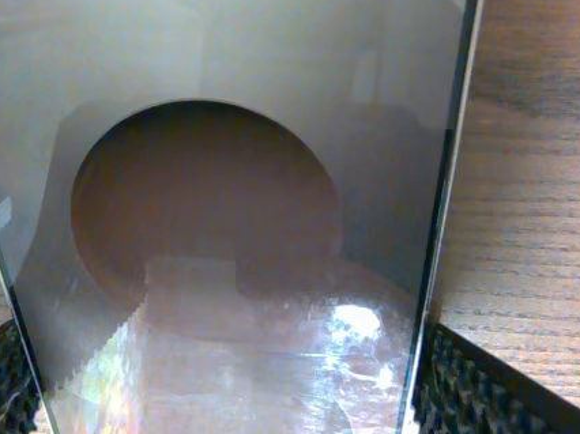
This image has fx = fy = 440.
how much sideways and how much vertical for the gripper to target the phone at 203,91
Give it in millimeters. A rough figure will do. Say it as you would aloud.
Left five millimetres and up fifty-five millimetres.
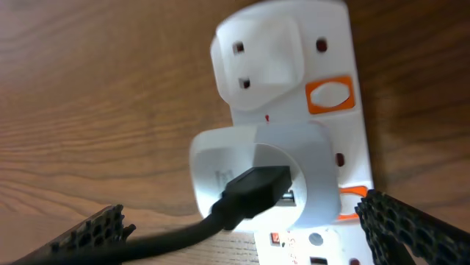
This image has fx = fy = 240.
how much sideways and how much vertical for the gripper to target the boxy white adapter at 283,51
Give it in millimeters. A rough figure will do. Say it as you would aloud.
Right twenty-four millimetres and up fifty-nine millimetres.
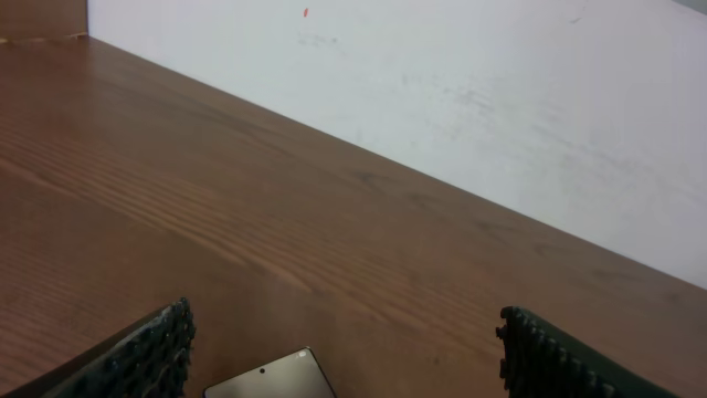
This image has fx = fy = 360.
how much sideways and how much vertical for the gripper to target the phone
Give it in millimeters. A rough figure will do. Say it as you would aloud.
Left forty-three millimetres and down one hundred thirty-seven millimetres.
